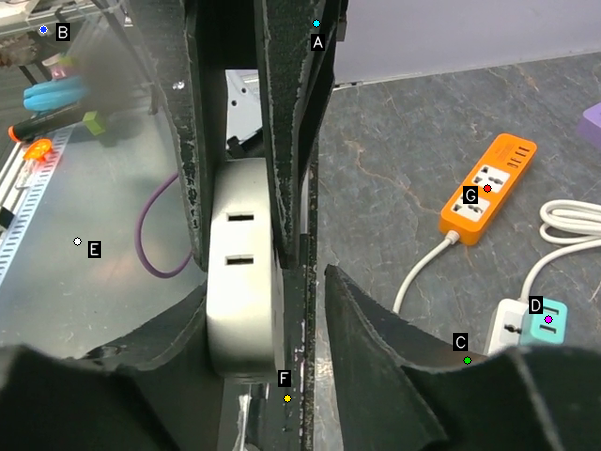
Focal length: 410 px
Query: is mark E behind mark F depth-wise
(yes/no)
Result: yes
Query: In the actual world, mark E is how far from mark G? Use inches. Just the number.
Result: 22.9
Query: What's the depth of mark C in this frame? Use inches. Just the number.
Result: 2.5
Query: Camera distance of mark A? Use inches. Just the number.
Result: 3.8
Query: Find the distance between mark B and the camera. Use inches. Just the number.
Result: 42.2
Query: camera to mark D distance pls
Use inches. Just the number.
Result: 14.1
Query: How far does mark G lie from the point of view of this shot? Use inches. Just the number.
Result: 19.5
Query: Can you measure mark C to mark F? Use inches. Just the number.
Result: 15.8
